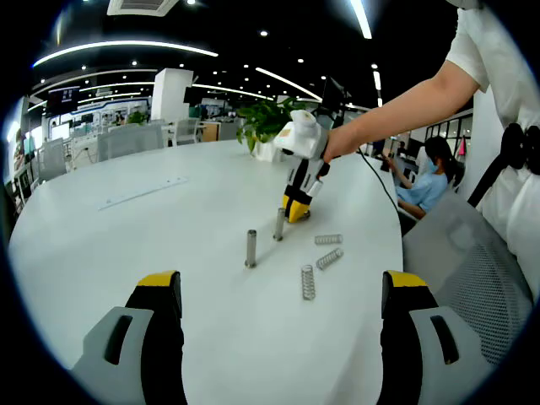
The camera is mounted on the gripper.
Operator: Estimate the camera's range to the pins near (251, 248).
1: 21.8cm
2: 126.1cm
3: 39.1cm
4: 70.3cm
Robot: 1
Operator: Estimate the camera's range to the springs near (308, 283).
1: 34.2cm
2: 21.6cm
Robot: 2
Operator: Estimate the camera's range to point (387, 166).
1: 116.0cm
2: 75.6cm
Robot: 1
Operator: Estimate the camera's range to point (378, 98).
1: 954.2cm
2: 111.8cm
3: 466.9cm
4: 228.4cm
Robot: 3
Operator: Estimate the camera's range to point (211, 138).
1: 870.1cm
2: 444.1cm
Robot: 2
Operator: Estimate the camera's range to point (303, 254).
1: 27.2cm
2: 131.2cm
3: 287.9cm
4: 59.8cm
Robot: 1
